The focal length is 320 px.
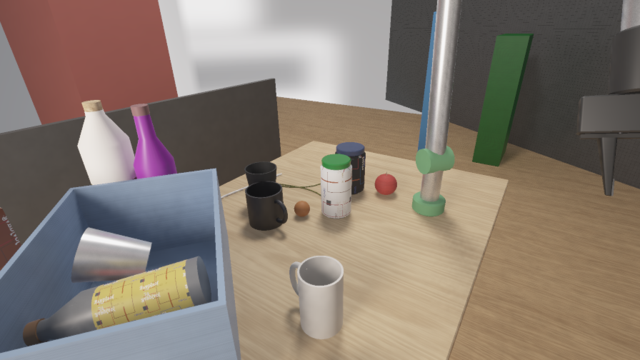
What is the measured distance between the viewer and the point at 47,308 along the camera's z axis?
46.2cm

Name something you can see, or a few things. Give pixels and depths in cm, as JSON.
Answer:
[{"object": "ball", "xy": [301, 208], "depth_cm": 78.5}, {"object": "jar", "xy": [336, 186], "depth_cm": 75.0}, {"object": "mug", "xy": [266, 207], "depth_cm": 73.2}]

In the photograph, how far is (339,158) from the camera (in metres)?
0.764

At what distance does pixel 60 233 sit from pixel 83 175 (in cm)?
37.9

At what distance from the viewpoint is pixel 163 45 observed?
1594 mm

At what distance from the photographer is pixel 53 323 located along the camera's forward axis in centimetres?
38.8

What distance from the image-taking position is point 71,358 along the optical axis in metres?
0.309

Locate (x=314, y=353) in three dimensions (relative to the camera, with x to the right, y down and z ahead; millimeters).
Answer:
(-8, 254, 471)

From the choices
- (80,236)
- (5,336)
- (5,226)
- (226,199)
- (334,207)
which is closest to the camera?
(5,336)

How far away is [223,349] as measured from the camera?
365 millimetres

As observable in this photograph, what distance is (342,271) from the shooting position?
47.5cm

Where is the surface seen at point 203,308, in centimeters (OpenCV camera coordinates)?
(-12.0, 13.3, 33.5)

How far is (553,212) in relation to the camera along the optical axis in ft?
7.512

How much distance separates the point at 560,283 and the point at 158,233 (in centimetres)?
191.5

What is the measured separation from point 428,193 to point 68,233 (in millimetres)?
733

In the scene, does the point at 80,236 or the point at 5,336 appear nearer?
the point at 5,336

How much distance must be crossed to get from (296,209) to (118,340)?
0.501 meters

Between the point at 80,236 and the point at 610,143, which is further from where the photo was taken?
the point at 80,236
